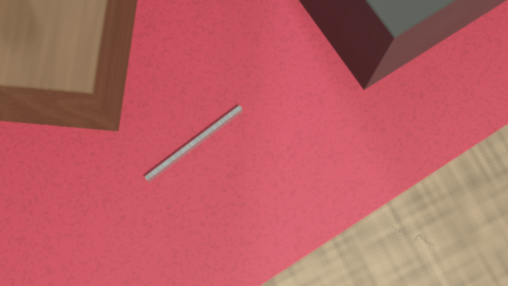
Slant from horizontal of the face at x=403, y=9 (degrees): 0
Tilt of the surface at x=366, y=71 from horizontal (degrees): 90
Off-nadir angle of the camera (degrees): 14
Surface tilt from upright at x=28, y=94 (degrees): 0
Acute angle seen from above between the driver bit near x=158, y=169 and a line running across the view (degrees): 39
